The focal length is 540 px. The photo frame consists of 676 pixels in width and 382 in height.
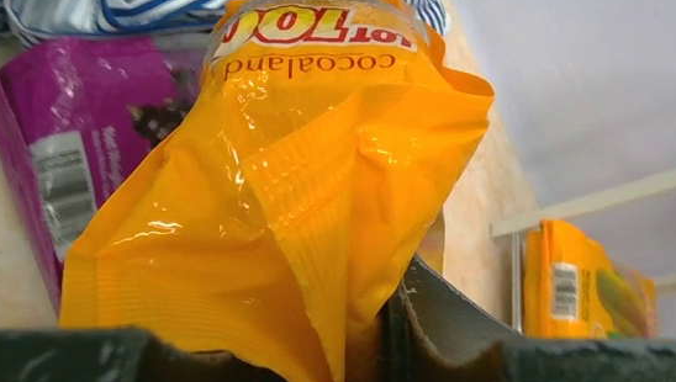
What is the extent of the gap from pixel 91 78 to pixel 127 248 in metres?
0.150

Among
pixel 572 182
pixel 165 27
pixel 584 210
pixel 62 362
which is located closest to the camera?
pixel 62 362

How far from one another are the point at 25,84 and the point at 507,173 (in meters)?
0.490

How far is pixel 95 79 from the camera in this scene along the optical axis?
0.217 meters

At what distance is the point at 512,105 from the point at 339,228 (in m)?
0.605

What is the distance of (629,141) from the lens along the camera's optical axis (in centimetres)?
57.2

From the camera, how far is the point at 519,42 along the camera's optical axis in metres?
0.615

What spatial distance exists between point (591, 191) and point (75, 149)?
1.859ft

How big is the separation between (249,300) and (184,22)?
0.692 ft

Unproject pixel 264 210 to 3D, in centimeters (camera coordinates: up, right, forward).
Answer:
(-0.3, -1.1, 8.3)

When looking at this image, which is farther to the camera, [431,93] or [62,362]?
[431,93]

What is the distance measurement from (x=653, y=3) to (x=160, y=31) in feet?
1.658

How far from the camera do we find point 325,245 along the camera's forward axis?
8.4cm

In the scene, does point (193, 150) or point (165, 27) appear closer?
point (193, 150)

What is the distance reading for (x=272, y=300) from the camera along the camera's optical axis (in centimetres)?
8.8

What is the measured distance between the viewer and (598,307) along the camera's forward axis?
17.05 inches

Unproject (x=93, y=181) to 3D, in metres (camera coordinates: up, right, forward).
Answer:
(0.004, -0.097, 0.214)

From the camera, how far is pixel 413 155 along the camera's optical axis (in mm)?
92

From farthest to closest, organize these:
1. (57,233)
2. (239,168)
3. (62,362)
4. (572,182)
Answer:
(572,182) → (57,233) → (239,168) → (62,362)

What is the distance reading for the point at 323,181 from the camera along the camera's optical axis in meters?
0.085

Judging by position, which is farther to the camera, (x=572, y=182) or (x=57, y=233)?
(x=572, y=182)

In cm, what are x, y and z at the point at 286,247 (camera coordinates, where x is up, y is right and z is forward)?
(-0.8, -0.8, 8.2)

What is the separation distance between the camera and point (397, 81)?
0.094 metres
